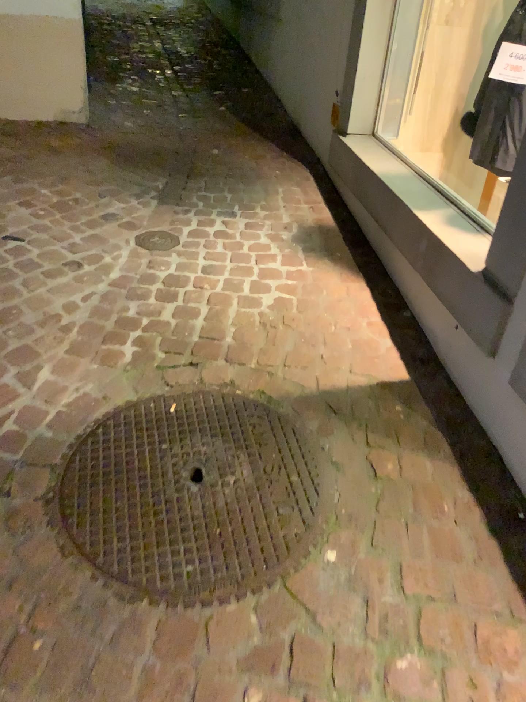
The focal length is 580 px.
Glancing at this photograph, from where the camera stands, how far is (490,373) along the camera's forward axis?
5.55ft

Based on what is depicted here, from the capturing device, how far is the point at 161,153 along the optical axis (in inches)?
138

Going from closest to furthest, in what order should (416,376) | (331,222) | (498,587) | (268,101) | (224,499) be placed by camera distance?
(498,587) → (224,499) → (416,376) → (331,222) → (268,101)

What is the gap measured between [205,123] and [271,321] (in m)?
2.47

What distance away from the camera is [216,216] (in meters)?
2.84

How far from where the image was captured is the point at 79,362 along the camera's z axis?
1.89m

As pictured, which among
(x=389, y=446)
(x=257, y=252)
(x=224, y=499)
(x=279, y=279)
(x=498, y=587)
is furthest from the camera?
(x=257, y=252)

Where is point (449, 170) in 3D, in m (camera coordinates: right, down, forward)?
(1.08, -1.00, 3.34)

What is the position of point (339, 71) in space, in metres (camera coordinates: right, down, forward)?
(0.40, -1.41, 3.01)

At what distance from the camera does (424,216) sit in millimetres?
2082

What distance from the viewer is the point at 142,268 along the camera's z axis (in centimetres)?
238

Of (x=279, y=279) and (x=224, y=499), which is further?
(x=279, y=279)

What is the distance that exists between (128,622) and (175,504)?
32cm

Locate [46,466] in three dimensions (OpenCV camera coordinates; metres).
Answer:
(-0.57, 0.33, 1.54)

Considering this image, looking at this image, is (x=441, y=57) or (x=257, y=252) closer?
(x=257, y=252)

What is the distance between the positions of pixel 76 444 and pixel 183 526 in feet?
1.36

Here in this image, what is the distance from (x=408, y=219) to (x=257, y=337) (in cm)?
73

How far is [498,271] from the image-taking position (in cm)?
171

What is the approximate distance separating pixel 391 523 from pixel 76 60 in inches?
130

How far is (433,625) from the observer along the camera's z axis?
1.25 m

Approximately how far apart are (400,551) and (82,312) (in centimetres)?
135

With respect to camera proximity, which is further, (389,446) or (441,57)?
(441,57)

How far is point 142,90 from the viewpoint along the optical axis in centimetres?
455
